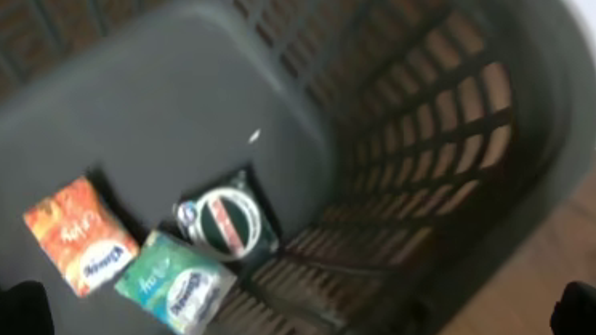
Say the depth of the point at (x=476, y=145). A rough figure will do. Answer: I'd say 0.29 m.
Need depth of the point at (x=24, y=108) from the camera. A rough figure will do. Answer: That's 0.41 m.
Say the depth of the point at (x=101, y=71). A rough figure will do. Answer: It's about 0.43 m away.
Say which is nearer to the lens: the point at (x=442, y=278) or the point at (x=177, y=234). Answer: The point at (x=442, y=278), I think.
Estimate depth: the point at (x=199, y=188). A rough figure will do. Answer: Around 0.43 m.
